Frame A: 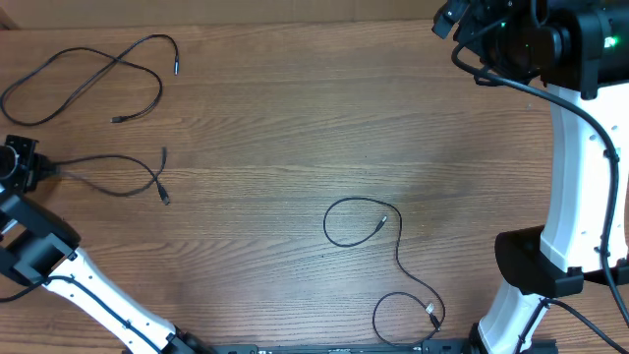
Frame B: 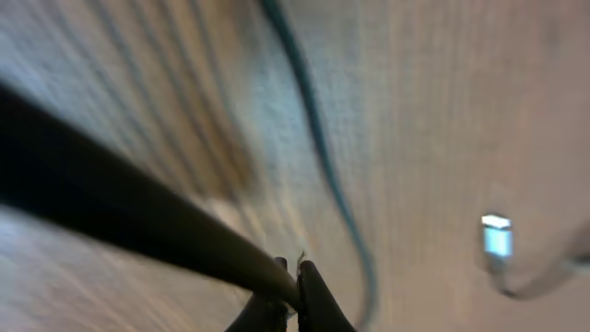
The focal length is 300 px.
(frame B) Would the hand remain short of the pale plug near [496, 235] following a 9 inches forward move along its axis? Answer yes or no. no
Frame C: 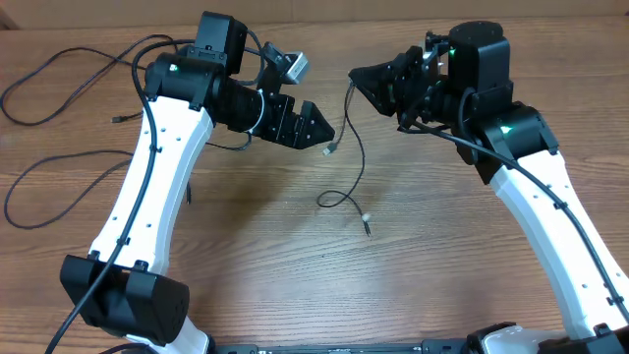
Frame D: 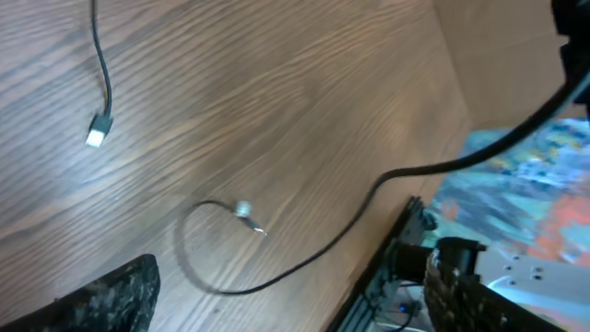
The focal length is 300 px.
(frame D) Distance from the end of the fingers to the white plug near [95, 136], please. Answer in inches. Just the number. 10.9
